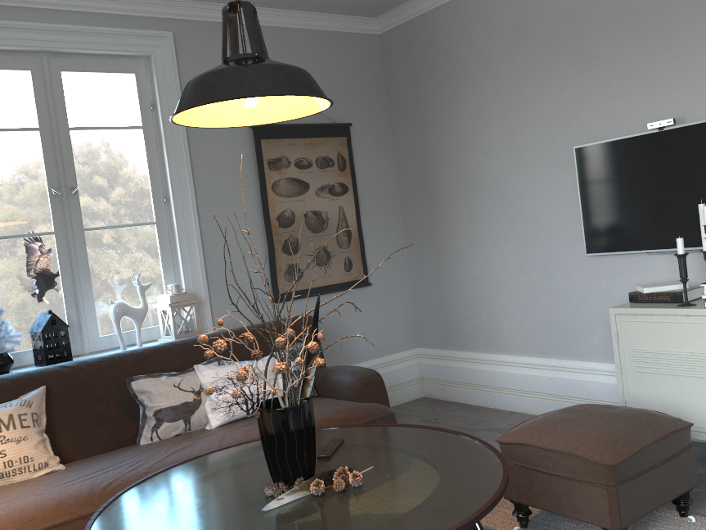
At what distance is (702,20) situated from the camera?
11.0 feet

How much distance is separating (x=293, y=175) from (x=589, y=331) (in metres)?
2.08

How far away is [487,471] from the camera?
220 centimetres

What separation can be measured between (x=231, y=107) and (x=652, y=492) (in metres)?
1.98

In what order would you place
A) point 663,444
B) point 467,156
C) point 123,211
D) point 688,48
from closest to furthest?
point 663,444
point 688,48
point 123,211
point 467,156

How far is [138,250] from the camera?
13.8 feet

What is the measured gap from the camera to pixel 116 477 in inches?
112

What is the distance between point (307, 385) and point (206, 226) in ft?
7.55

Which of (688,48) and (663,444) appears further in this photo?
(688,48)

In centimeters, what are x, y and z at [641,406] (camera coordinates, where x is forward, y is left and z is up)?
(329, -132, -65)

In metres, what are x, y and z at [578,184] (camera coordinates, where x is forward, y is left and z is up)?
(3.98, -1.25, 0.44)

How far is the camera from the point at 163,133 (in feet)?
14.0

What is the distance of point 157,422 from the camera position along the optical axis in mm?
3324

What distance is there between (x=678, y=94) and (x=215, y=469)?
2.75 metres

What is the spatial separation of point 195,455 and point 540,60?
9.41 ft

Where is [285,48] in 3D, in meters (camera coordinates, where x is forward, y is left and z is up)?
(4.78, 0.45, 1.42)

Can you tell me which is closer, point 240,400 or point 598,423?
point 598,423

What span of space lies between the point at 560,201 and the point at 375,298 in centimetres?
156

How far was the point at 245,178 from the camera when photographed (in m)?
4.57

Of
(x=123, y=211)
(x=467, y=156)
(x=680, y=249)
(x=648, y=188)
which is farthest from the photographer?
(x=467, y=156)

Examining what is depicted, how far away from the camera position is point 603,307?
400 cm

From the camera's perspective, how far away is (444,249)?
4.98m

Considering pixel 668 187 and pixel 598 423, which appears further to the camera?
pixel 668 187
